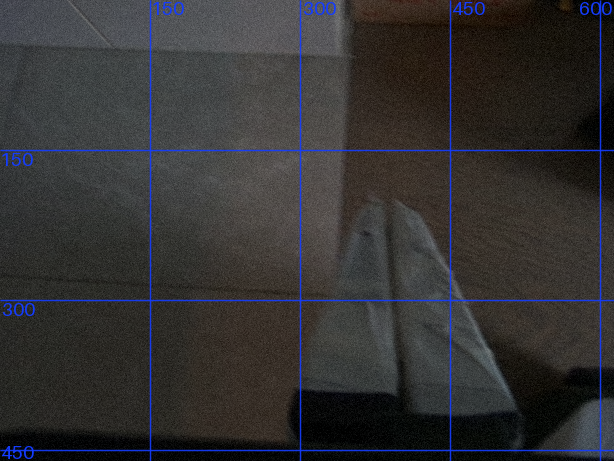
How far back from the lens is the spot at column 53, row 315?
Roughly 70.6 centimetres.

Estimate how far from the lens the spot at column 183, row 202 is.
It's about 72.2 centimetres away.

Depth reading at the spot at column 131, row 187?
It's roughly 73.8 centimetres from the lens.

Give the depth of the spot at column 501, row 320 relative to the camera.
Looks like 63.1 centimetres.

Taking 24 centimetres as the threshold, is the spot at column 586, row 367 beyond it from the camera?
Yep

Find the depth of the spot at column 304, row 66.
It's roughly 76.5 centimetres from the lens.

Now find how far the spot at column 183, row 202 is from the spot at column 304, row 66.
Straight line: 32.5 centimetres.

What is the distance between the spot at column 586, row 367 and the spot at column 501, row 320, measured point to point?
Approximately 14.6 centimetres.

